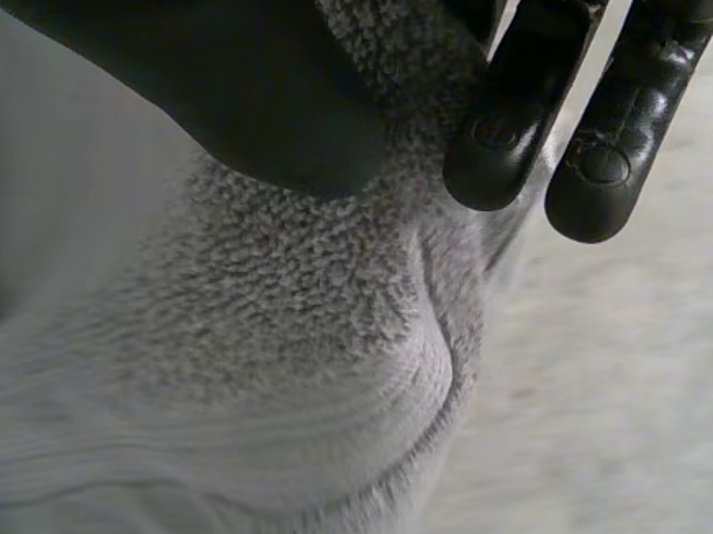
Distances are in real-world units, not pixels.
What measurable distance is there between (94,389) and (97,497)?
85 millimetres

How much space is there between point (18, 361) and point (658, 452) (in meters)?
0.547

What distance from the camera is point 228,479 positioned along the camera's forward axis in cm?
51.3

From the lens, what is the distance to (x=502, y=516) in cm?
56.2

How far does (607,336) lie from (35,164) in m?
0.523

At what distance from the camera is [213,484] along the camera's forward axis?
1.692ft

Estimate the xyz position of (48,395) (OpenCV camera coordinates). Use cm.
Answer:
(-23.6, 9.8, 51.5)

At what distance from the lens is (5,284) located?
539 millimetres

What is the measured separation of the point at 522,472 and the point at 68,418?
1.232 feet

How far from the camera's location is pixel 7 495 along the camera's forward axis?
0.518 m

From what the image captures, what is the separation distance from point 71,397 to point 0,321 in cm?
8.7

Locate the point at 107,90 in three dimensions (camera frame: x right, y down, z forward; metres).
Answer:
(-0.218, -0.155, 0.569)

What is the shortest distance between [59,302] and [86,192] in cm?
9.6

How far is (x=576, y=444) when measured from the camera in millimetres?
576

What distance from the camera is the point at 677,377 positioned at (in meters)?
0.585

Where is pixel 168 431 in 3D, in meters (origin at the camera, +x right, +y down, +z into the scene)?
(-0.143, 0.125, 0.509)

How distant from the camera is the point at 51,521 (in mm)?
517

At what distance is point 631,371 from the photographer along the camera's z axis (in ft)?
1.913
